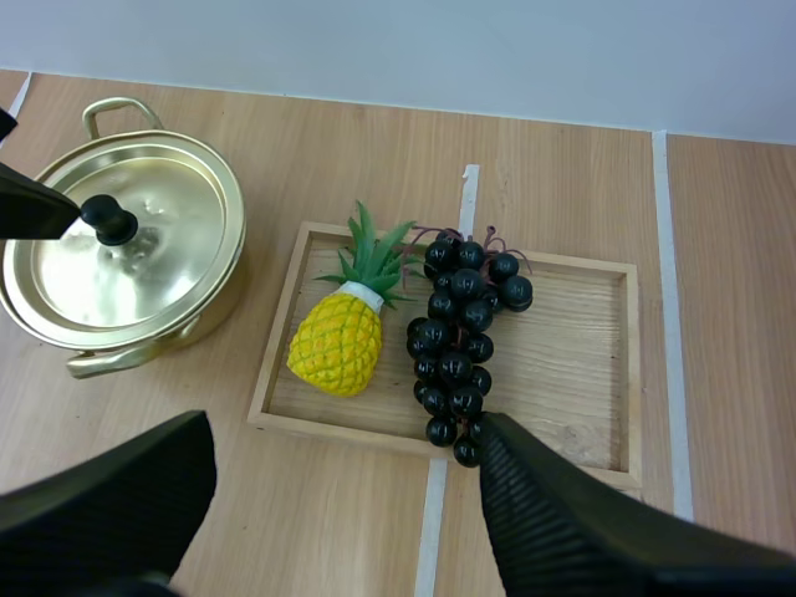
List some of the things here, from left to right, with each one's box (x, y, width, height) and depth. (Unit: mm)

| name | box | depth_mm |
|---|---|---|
| gold metal pot | [0, 97, 246, 281] | 314 |
| wooden tray | [249, 223, 392, 267] | 349 |
| yellow toy pineapple | [287, 203, 127, 194] | 300 |
| black grape bunch | [407, 226, 125, 242] | 311 |

